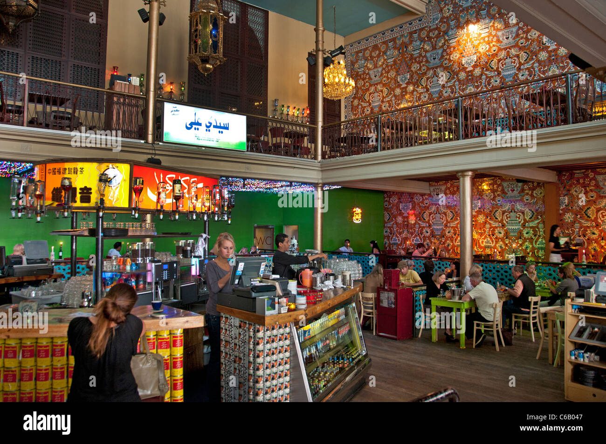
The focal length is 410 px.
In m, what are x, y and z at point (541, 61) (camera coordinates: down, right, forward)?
(-4.39, 6.51, 11.13)

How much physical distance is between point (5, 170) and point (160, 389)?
930 cm

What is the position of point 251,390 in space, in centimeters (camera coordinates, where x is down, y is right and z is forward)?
(144, -44, 349)

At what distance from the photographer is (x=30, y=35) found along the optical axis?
33.2 ft

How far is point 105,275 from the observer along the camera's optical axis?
4.98m

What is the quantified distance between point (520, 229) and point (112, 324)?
1283 cm

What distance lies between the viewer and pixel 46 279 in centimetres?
775

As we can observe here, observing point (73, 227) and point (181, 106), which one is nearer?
point (73, 227)

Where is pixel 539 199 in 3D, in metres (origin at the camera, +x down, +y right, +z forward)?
(-0.68, 7.09, 12.23)

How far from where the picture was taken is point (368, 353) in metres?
6.05

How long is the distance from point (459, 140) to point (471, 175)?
87 cm

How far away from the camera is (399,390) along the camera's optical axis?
16.1 ft

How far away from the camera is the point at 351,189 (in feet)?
51.5

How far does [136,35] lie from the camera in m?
11.8

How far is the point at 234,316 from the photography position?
3.76 m

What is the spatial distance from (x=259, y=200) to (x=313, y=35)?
6775mm

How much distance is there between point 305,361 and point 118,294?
2080mm

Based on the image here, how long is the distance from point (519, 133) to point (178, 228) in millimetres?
9769

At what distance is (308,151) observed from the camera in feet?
40.0
